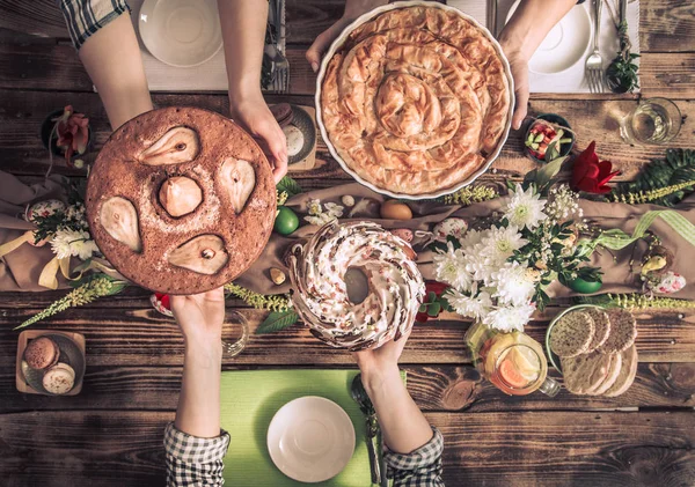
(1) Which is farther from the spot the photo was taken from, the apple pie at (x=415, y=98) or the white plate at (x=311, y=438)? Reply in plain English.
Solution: Comparing how far the apple pie at (x=415, y=98) and the white plate at (x=311, y=438) are from the camera, the farther is the white plate.
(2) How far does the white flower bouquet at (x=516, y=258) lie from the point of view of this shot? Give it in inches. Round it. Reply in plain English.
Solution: In camera coordinates, the white flower bouquet at (x=516, y=258) has a depth of 36 in.
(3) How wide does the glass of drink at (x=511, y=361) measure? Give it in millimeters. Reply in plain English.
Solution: The span of the glass of drink at (x=511, y=361) from edge to edge is 93 mm.
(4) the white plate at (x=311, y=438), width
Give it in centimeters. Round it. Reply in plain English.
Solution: The white plate at (x=311, y=438) is approximately 15 cm in width.
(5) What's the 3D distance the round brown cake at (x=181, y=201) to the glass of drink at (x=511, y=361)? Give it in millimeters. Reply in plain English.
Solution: The vector from the round brown cake at (x=181, y=201) to the glass of drink at (x=511, y=361) has a length of 563 mm.
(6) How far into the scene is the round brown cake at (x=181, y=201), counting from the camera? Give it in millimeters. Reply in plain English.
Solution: Measured from the camera, the round brown cake at (x=181, y=201) is 785 mm away.
